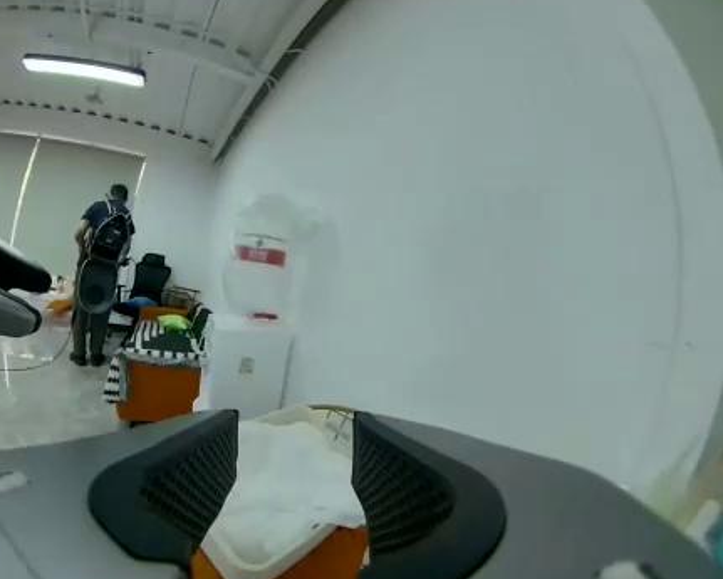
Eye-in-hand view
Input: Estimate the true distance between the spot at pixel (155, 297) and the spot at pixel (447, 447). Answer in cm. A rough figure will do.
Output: 340 cm
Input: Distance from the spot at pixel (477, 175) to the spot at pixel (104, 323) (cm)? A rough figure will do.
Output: 288 cm
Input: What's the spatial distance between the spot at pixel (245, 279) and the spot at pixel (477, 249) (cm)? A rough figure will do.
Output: 70 cm
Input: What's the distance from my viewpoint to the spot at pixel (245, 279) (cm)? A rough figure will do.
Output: 81 cm
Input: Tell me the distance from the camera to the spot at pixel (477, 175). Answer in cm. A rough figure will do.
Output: 51 cm
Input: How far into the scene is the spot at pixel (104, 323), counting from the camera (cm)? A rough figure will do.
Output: 158 cm
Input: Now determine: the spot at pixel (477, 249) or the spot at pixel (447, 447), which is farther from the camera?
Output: the spot at pixel (477, 249)
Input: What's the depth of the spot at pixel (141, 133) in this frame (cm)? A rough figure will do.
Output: 215 cm
